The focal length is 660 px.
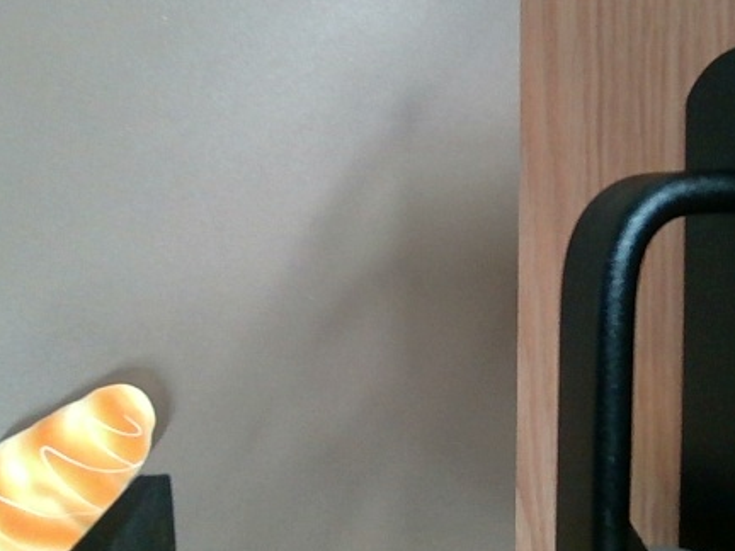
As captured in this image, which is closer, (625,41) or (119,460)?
(625,41)

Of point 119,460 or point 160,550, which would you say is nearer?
point 160,550

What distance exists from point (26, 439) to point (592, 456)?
0.299 metres

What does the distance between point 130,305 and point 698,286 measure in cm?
28.3

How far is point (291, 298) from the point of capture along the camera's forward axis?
0.353 metres

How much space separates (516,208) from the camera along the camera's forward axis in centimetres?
37.1

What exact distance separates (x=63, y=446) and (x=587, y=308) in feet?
0.945

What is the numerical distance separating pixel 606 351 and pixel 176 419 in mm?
290

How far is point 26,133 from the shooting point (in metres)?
0.318

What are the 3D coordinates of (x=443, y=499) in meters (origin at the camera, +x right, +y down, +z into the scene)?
(0.044, 0.129, 0.385)

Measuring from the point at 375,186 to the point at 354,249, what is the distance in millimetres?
36

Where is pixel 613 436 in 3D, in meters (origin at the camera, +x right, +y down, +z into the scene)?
(0.038, 0.025, 0.100)

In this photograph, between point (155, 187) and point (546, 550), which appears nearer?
point (546, 550)

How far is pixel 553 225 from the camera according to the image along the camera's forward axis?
0.170 metres

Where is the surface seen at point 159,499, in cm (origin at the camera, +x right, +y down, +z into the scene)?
(-4.4, 4.7, 14.5)

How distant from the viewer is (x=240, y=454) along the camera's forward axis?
14.10 inches

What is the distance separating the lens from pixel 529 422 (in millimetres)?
180

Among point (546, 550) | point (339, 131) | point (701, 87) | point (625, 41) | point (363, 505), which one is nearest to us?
point (701, 87)

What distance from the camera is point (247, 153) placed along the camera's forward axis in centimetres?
33.9

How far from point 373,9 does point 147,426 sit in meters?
0.239

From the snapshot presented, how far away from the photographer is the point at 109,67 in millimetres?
321

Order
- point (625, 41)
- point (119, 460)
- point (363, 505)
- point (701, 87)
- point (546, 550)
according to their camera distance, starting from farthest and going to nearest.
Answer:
point (363, 505), point (119, 460), point (546, 550), point (625, 41), point (701, 87)

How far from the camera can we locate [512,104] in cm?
36.3
